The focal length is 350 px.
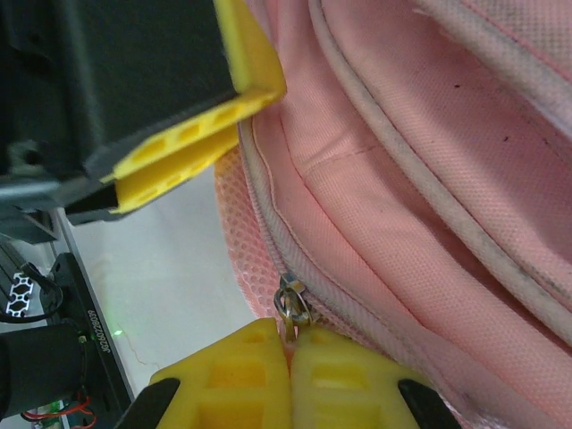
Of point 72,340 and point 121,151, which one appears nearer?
point 121,151

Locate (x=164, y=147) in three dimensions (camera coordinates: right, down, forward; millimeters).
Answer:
(-28, -16, 83)

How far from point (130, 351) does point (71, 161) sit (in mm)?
256

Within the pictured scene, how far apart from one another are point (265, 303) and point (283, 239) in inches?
0.92

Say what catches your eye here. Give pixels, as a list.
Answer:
- bag (429, 179)

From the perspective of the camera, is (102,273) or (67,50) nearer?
(67,50)

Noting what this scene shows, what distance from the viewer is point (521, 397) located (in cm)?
8.5

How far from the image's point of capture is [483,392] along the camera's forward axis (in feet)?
0.28

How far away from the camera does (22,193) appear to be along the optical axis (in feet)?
0.23

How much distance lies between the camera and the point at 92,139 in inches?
2.77

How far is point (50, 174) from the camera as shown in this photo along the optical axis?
0.07 m

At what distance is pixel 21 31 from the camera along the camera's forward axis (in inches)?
2.81

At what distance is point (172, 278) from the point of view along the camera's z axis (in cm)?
25.9

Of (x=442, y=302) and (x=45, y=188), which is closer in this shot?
(x=45, y=188)

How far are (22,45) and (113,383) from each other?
28.5 cm

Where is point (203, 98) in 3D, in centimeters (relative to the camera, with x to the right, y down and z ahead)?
(-1.9, -2.7, 8.0)

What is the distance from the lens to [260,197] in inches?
4.60

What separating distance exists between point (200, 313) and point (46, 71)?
0.19 meters
